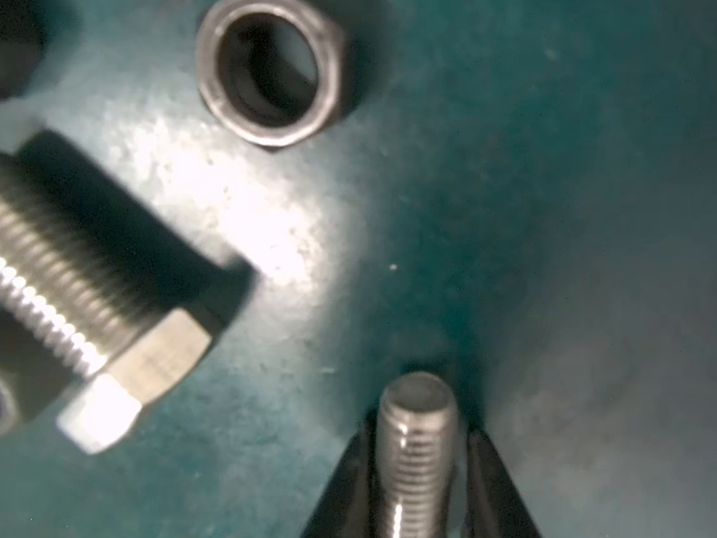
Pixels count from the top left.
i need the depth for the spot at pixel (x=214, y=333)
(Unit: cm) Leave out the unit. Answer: 8.7
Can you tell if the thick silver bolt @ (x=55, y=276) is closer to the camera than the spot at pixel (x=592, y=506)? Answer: Yes
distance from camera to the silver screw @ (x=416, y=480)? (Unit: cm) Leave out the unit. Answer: 8.0
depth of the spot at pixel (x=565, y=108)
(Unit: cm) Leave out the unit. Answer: 6.6
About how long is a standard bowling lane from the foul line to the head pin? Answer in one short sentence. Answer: It is about 18 metres, or 60 feet, long.
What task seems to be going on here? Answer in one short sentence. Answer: A gripper seems to be picking up or handling a threaded metal part among other loose hardware.
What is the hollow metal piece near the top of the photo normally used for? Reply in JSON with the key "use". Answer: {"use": "screwing onto a threaded bolt to fasten parts together"}
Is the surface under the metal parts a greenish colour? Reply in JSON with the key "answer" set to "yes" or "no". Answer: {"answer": "yes"}
